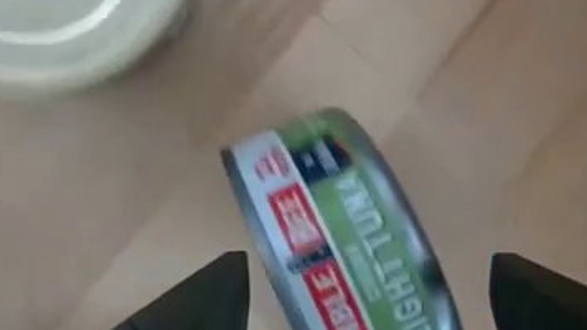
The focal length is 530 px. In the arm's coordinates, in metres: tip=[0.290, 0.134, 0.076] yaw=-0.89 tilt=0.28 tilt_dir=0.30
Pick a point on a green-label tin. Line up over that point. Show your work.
Green-label tin: at (352, 274)
Where the gripper would land: (372, 276)
Error right in the image ≈ -0.004 m
Error up in the image ≈ 0.000 m
Image right, in the arm's axes = (cos(yaw), sin(yaw)) = (cos(-0.89), sin(-0.89)) = (0.629, -0.777)
Image up, in the arm's axes = (-sin(yaw), cos(yaw)) = (0.777, 0.629)
Move = error right * image right + error up * image up = -0.004 * (0.629, -0.777) + 0.000 * (0.777, 0.629) = (-0.003, 0.003) m
Target = tip + move = (0.290, 0.134) + (-0.003, 0.003) = (0.287, 0.137) m
Distance to move = sqrt((-0.003)^2 + 0.003^2) = 0.004 m
Lined up to begin with (within 0.02 m)? 0.004 < 0.02, so yes
